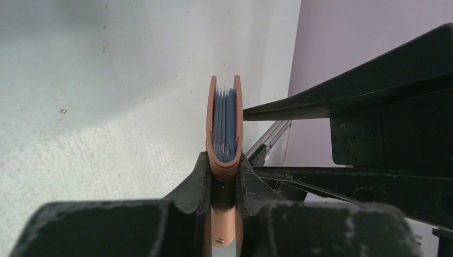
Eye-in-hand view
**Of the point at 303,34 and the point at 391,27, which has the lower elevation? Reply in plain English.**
The one that's lower is the point at 303,34.

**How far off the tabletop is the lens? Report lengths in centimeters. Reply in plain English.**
The camera is 18.5 cm above the tabletop.

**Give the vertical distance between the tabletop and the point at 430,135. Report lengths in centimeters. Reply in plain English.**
Relative to the tabletop, the height of the point at 430,135 is 21.7 cm.

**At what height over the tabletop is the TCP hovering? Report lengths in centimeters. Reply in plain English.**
The fingertips are 12.1 cm off the tabletop.

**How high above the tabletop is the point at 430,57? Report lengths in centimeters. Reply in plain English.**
Measured up from the tabletop, the point at 430,57 is at 20.5 cm.

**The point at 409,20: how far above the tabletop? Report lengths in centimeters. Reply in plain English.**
The point at 409,20 is 21.6 cm above the tabletop.

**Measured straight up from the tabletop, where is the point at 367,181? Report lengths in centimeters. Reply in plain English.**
The point at 367,181 is 20.0 cm above the tabletop.

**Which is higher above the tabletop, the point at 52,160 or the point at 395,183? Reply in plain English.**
Of the point at 52,160 and the point at 395,183, the point at 395,183 is higher.

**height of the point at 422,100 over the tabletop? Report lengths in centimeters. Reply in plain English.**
Relative to the tabletop, the height of the point at 422,100 is 21.0 cm.

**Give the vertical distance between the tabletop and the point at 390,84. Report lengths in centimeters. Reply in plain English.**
Relative to the tabletop, the height of the point at 390,84 is 19.4 cm.

